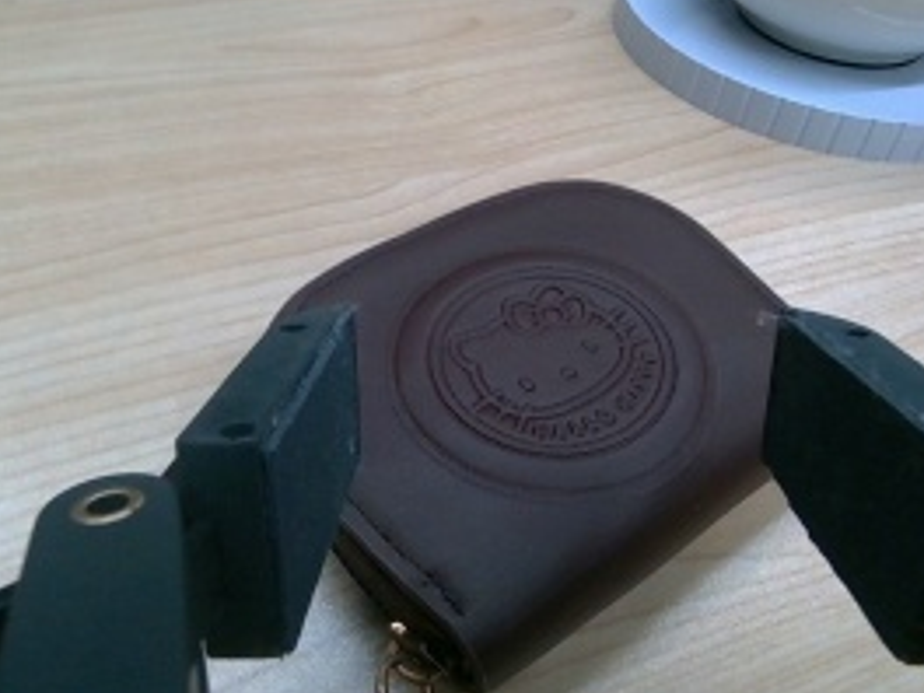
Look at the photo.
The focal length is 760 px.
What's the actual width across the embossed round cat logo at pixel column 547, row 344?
approximately 4.7 cm

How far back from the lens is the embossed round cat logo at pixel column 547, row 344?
approximately 15.1 cm

